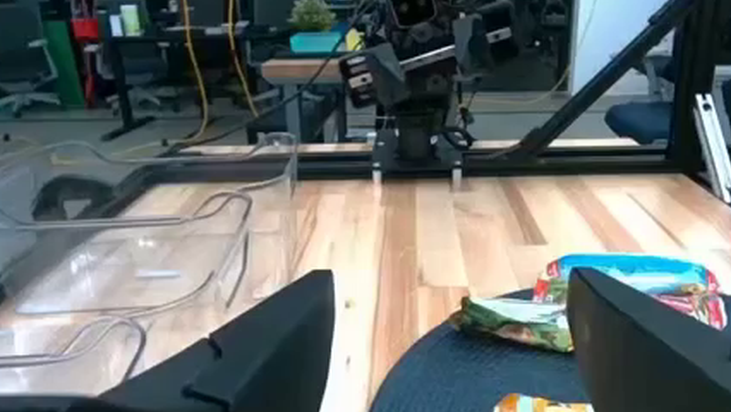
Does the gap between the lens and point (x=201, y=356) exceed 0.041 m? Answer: yes
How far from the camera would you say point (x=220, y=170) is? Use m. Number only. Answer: 0.802
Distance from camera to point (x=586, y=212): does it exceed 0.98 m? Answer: no
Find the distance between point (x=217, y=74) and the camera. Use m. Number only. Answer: 4.702
